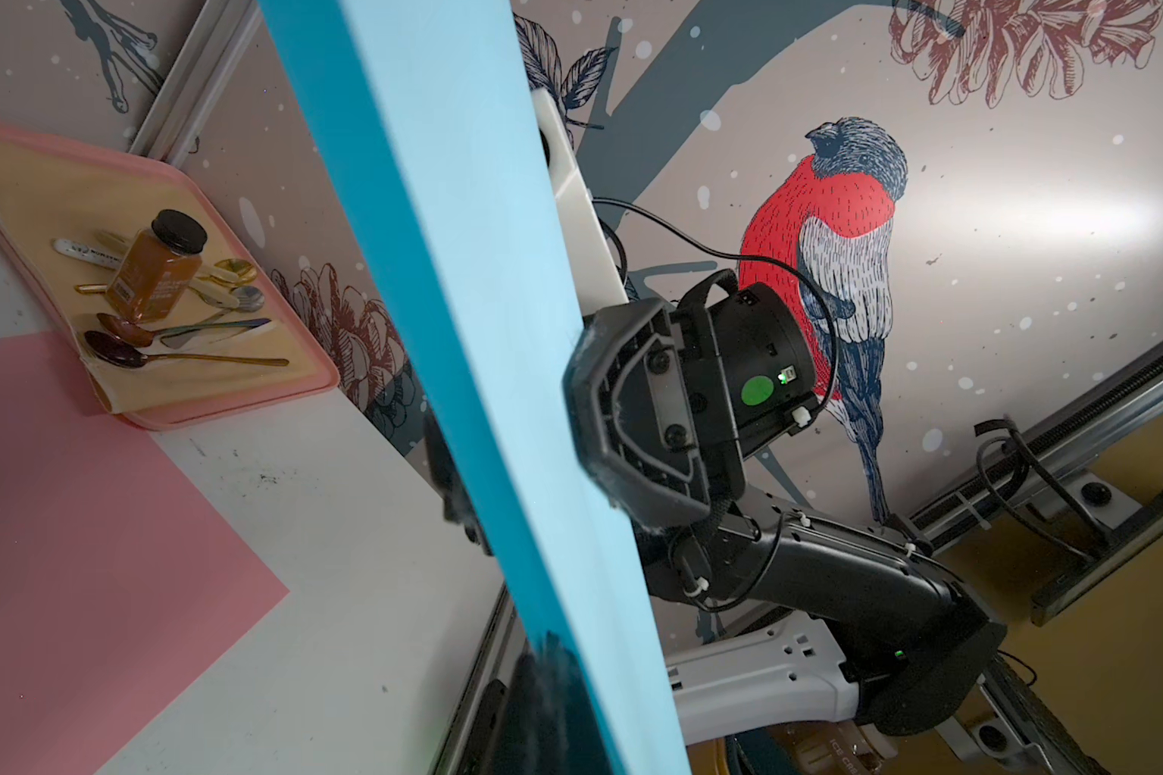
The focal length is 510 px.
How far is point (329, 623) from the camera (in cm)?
46.0
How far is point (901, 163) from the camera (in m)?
0.548
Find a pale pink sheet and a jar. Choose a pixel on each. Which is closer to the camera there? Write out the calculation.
Pale pink sheet: pixel (40, 584), depth ~ 33.0 cm
Jar: pixel (161, 262), depth ~ 47.7 cm
Comparison: 33.0 < 47.7
Closer to the camera: pale pink sheet
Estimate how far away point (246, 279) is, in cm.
65.2
